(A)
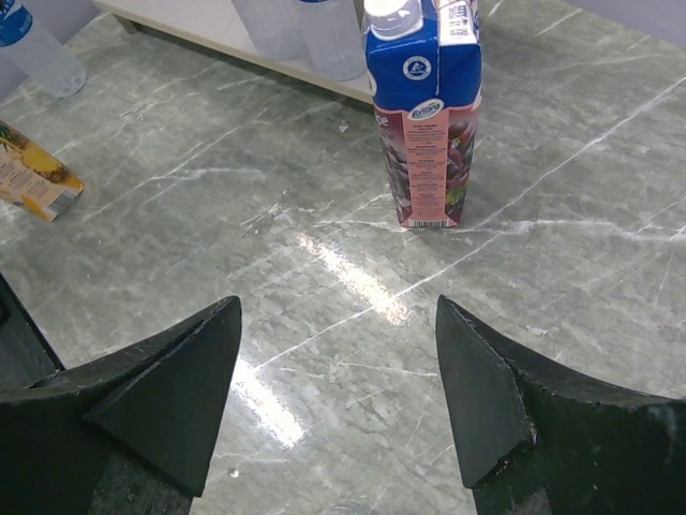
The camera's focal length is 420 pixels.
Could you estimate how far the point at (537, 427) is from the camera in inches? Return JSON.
{"result_in": 2.6}
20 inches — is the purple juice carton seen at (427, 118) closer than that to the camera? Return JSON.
{"result": true}
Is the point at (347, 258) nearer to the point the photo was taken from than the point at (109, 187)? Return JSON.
{"result": true}
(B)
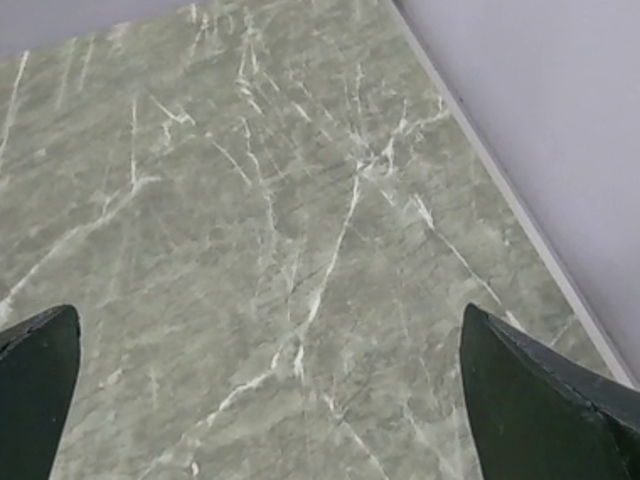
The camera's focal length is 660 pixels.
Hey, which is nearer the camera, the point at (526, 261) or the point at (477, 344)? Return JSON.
{"result": "point at (477, 344)"}
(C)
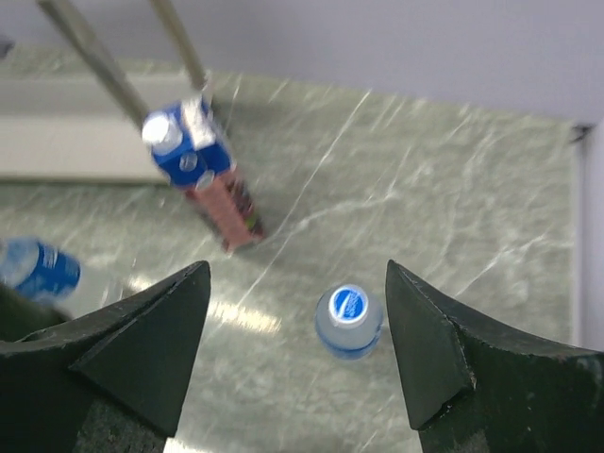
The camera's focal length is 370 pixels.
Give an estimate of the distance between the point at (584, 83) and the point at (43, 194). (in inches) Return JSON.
{"result_in": 34.0}
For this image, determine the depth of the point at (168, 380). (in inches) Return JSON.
{"result_in": 4.2}
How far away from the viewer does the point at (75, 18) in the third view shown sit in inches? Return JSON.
{"result_in": 12.8}
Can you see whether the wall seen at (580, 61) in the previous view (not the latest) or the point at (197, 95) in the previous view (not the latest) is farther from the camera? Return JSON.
{"result": "point at (197, 95) in the previous view (not the latest)"}
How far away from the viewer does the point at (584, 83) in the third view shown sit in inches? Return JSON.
{"result_in": 20.6}
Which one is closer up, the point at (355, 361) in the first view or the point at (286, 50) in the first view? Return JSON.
{"result": "point at (355, 361) in the first view"}
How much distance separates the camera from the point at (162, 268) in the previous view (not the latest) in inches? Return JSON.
{"result_in": 18.6}
